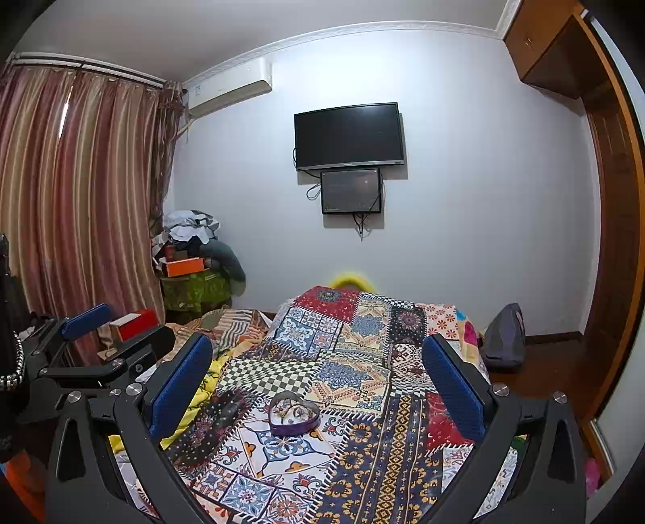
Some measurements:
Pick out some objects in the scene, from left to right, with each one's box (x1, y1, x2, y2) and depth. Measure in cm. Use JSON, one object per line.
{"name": "striped curtain", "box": [149, 81, 184, 236], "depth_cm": 173.3}
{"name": "orange box", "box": [162, 258, 205, 277], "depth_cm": 154.9}
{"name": "patchwork bedspread", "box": [167, 287, 488, 524], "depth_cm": 34.5}
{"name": "white air conditioner", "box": [188, 58, 272, 118], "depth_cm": 147.9}
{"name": "purple heart-shaped box", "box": [269, 391, 320, 437], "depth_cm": 41.2}
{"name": "black flat-screen television", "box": [294, 103, 404, 170], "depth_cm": 139.5}
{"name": "small black monitor", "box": [320, 168, 382, 214], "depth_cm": 148.9}
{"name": "yellow round object", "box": [329, 274, 375, 293], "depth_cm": 171.6}
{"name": "gray backpack", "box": [480, 303, 526, 369], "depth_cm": 113.3}

